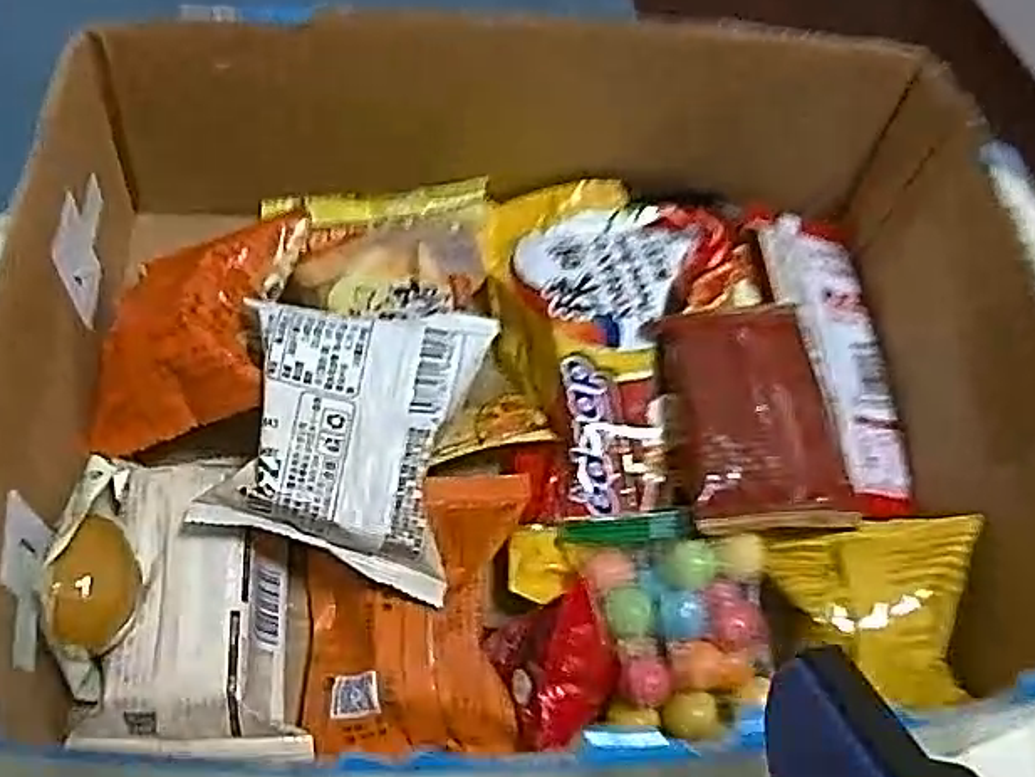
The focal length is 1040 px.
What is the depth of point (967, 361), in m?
0.35
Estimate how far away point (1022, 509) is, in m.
0.31
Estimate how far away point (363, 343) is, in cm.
33.7
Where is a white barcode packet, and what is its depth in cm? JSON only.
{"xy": [351, 423], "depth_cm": 32.8}
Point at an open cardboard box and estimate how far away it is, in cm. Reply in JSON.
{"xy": [1022, 381], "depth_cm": 31.6}
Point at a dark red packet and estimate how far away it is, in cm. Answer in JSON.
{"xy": [754, 415], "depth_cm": 34.5}
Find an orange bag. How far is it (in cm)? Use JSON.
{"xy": [183, 339], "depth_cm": 35.4}
